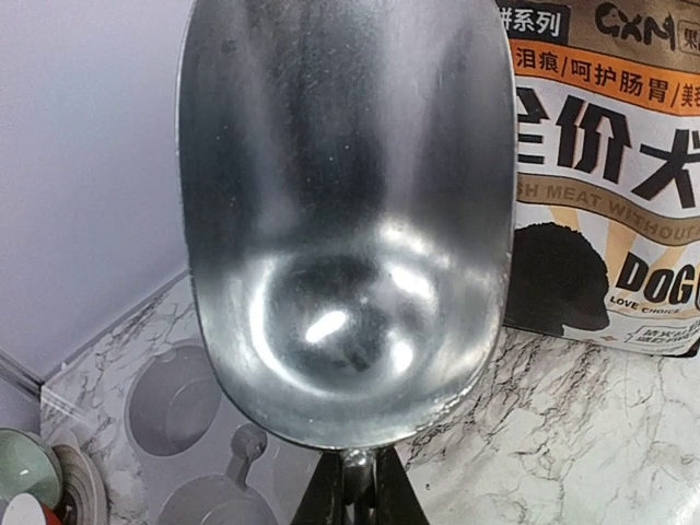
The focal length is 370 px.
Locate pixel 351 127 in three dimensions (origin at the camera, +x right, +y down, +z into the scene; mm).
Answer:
(-1, -40, 98)

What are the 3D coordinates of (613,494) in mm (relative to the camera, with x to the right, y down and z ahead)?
(199, 175, 202)

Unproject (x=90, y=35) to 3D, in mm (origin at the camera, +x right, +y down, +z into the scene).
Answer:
(-326, -286, 306)

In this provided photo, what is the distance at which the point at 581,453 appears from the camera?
0.234 m

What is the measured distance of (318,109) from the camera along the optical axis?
95 mm

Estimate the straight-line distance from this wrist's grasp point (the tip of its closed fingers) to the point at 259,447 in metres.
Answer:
0.218

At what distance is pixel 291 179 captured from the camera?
0.318 feet

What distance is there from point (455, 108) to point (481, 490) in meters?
0.269

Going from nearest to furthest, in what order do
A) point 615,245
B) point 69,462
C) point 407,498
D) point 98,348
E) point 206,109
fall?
1. point 407,498
2. point 206,109
3. point 615,245
4. point 69,462
5. point 98,348

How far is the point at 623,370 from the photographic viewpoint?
264 mm

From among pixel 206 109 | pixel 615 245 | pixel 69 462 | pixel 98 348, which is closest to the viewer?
pixel 206 109

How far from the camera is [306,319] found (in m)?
0.100

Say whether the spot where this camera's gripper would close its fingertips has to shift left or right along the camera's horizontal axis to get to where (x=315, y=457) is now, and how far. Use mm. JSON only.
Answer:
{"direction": "left", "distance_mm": 37}

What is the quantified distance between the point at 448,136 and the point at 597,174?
107mm

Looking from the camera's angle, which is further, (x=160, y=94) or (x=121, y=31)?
(x=160, y=94)

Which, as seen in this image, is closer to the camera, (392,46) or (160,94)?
(392,46)

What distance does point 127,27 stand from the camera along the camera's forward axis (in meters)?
0.328

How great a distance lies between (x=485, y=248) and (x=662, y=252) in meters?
0.128

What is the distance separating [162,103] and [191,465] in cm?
42.8

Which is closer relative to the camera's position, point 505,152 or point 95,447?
point 505,152

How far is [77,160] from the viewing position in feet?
1.238

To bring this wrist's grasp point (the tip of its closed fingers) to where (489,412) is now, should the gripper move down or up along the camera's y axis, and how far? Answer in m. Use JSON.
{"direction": "down", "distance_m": 0.068}

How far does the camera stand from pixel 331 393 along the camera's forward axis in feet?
0.309

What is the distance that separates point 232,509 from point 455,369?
282 millimetres

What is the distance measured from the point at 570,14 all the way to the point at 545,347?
276 millimetres

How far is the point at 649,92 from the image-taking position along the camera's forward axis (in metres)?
0.107

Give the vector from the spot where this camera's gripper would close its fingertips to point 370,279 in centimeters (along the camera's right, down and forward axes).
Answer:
(0.3, -5.0, 1.1)
